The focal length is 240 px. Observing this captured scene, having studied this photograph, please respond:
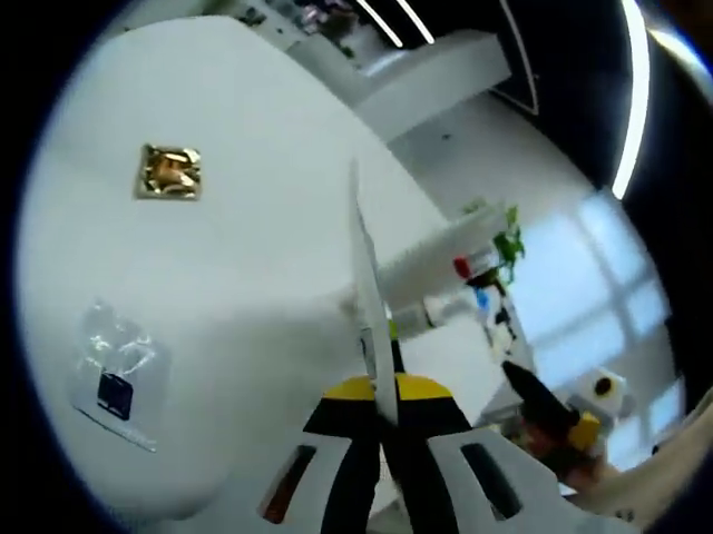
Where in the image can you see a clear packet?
[111, 378]

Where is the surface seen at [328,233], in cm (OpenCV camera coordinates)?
(-6.5, -5.1, 29.2)

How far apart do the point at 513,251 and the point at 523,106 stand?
2.907 meters

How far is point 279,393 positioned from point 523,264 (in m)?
2.390

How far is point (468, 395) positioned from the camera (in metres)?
0.445

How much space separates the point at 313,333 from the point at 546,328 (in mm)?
2294

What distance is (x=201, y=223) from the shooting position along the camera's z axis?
0.468ft

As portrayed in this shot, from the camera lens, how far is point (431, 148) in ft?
9.358

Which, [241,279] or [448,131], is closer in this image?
[241,279]

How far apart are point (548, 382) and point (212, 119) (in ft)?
8.438

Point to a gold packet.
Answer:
[169,171]

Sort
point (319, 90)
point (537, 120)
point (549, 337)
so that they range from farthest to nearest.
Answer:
point (537, 120) → point (549, 337) → point (319, 90)

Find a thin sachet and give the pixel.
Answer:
(364, 293)

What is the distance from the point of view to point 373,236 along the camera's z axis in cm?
41.0

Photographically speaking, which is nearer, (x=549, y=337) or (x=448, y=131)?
(x=549, y=337)

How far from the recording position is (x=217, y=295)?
0.136 metres

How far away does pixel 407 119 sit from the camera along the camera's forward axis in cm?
241.8

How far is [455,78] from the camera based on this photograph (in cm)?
189.7

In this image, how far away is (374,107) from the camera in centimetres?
218.8

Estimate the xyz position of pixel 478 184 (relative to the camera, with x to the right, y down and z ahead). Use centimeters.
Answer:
(114.2, -103.0, 241.6)
